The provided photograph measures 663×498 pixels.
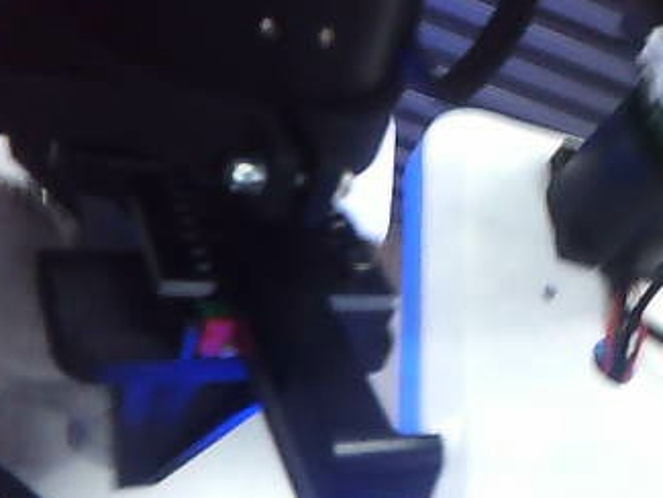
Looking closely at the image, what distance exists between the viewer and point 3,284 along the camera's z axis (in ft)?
0.82

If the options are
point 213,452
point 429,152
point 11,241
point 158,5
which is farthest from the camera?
point 429,152

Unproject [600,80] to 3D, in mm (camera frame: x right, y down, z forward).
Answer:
(324, -202, 1126)

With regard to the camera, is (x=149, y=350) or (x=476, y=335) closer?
(x=149, y=350)

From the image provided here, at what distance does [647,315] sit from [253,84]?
0.28 metres

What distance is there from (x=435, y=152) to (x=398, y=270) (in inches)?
2.29

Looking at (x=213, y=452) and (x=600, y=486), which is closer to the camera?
(x=213, y=452)

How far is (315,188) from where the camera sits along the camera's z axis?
158 millimetres

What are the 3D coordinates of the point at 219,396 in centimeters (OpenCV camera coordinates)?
(-2.3, 3.0, 18.6)

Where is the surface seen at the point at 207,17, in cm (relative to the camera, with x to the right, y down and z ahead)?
(-1.8, -3.4, 14.1)

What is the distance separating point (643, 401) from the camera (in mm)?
362

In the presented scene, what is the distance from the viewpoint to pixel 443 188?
1.254 ft

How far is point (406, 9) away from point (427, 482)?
0.245ft

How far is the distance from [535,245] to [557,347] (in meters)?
0.05

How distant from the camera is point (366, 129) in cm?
16.0

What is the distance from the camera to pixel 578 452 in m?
0.34

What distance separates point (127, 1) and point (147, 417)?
0.09 m

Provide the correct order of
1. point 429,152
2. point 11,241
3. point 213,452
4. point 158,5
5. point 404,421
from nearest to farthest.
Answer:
point 158,5 < point 11,241 < point 213,452 < point 404,421 < point 429,152

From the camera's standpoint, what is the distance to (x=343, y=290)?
0.15 m

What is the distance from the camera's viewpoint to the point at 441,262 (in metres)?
0.36

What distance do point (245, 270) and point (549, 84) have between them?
1.04m

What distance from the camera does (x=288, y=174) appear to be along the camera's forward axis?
0.503 ft

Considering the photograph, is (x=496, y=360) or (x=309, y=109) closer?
(x=309, y=109)
